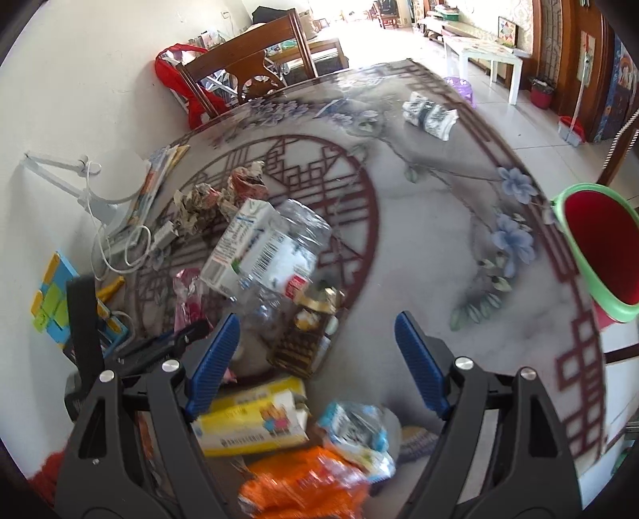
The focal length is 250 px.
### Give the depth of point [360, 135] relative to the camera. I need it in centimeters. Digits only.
35.7

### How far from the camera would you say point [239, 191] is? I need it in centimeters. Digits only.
31.2

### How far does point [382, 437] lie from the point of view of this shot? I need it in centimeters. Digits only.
15.4

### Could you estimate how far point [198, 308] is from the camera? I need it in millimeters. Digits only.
245

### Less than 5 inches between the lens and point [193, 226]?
No

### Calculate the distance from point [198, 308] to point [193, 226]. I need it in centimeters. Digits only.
13.3

